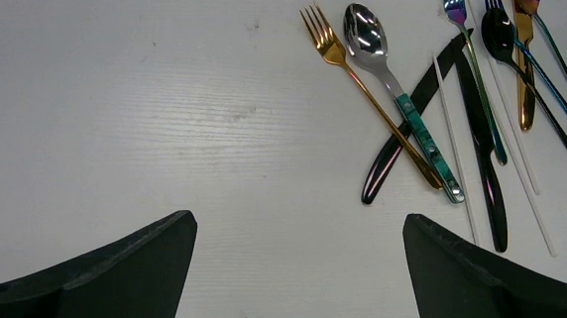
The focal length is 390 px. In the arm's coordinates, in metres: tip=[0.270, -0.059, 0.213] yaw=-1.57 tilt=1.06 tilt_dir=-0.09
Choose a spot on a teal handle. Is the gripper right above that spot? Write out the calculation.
Teal handle: pixel (419, 130)
Where the gripper would land: (270, 234)
Gap right in the image ≈ 0.134 m
Gap up in the image ≈ 0.096 m
Image right, in the arm's axes = (cos(yaw), sin(yaw)) = (cos(-1.57), sin(-1.57)) = (0.001, -1.000)
Image up, in the arm's axes = (-sin(yaw), cos(yaw)) = (1.000, 0.001)
Move = gap right × image right + gap up × image up = 0.134 × (0.001, -1.000) + 0.096 × (1.000, 0.001) = (0.096, -0.134) m
Target = tip + move = (0.270, -0.059) + (0.096, -0.134) = (0.366, -0.193) m
Distance to move = √(0.096² + (-0.134)²) = 0.165 m
Lined up (within 0.02 m)? 0.165 ≥ 0.02, so no
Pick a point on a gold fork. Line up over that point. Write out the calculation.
Gold fork: pixel (327, 42)
Where the gripper would land: (270, 234)
Gap right in the image ≈ 0.049 m
Gap up in the image ≈ 0.181 m
Image right, in the arm's axes = (cos(yaw), sin(yaw)) = (cos(-1.57), sin(-1.57)) = (0.001, -1.000)
Image up, in the arm's axes = (-sin(yaw), cos(yaw)) = (1.000, 0.001)
Move = gap right × image right + gap up × image up = 0.049 × (0.001, -1.000) + 0.181 × (1.000, 0.001) = (0.181, -0.049) m
Target = tip + move = (0.270, -0.059) + (0.181, -0.049) = (0.451, -0.108) m
Distance to move = √(0.181² + (-0.049)²) = 0.188 m
Lined up before the move (within 0.02 m)? 0.188 ≥ 0.02, so no
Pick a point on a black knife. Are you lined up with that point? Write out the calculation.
Black knife: pixel (483, 143)
Where the gripper would land: (270, 234)
Gap right in the image ≈ 0.204 m
Gap up in the image ≈ 0.089 m
Image right, in the arm's axes = (cos(yaw), sin(yaw)) = (cos(-1.57), sin(-1.57)) = (0.001, -1.000)
Image up, in the arm's axes = (-sin(yaw), cos(yaw)) = (1.000, 0.001)
Move = gap right × image right + gap up × image up = 0.204 × (0.001, -1.000) + 0.089 × (1.000, 0.001) = (0.089, -0.204) m
Target = tip + move = (0.270, -0.059) + (0.089, -0.204) = (0.359, -0.263) m
Distance to move = √(0.089² + (-0.204)²) = 0.223 m
Lined up (within 0.02 m)? 0.223 ≥ 0.02, so no
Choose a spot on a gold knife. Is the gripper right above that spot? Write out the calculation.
Gold knife: pixel (522, 21)
Where the gripper would land: (270, 234)
Gap right in the image ≈ 0.259 m
Gap up in the image ≈ 0.224 m
Image right, in the arm's axes = (cos(yaw), sin(yaw)) = (cos(-1.57), sin(-1.57)) = (0.001, -1.000)
Image up, in the arm's axes = (-sin(yaw), cos(yaw)) = (1.000, 0.001)
Move = gap right × image right + gap up × image up = 0.259 × (0.001, -1.000) + 0.224 × (1.000, 0.001) = (0.224, -0.259) m
Target = tip + move = (0.270, -0.059) + (0.224, -0.259) = (0.494, -0.318) m
Distance to move = √(0.224² + (-0.259)²) = 0.342 m
Lined up (within 0.02 m)? 0.342 ≥ 0.02, so no
